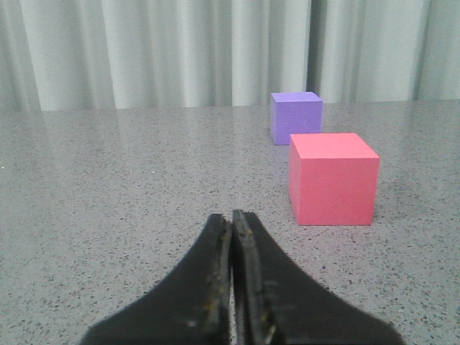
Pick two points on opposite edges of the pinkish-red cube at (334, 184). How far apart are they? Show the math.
True size ~ 8.2 cm
Opposite edges: (334, 133), (334, 224)
Size in the image = 224 - 133 = 91 px
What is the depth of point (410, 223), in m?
0.295
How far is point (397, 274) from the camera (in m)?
0.238
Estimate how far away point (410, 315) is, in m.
0.206
